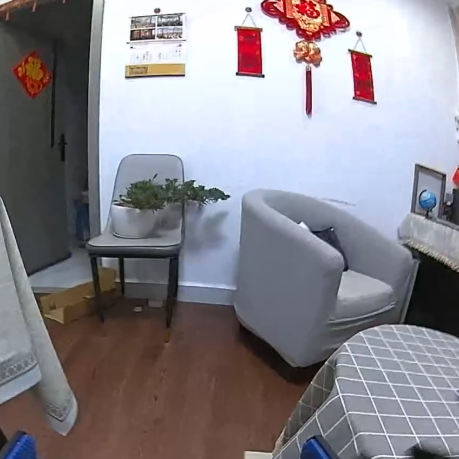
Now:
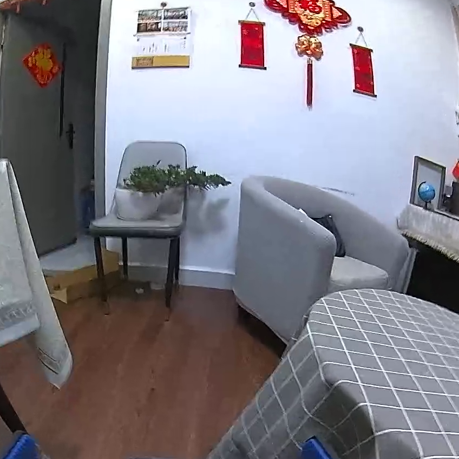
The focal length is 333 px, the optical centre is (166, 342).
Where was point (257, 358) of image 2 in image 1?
[259, 378]
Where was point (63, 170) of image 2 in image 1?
[55, 183]
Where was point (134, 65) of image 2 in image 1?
[128, 74]
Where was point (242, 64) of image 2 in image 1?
[239, 71]
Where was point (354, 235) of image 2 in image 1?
[356, 248]
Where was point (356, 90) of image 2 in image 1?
[356, 97]
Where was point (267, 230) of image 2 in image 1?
[270, 248]
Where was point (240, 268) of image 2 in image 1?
[242, 285]
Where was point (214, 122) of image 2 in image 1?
[211, 132]
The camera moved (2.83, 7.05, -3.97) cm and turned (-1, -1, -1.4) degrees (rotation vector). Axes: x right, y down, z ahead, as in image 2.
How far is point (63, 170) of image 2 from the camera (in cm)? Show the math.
In image 1: (55, 183)
Lens distortion: too large to triangulate
Depth ≈ 241.6 cm
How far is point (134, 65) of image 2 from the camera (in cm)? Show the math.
In image 1: (128, 74)
Lens distortion: too large to triangulate
Depth ≈ 135.5 cm
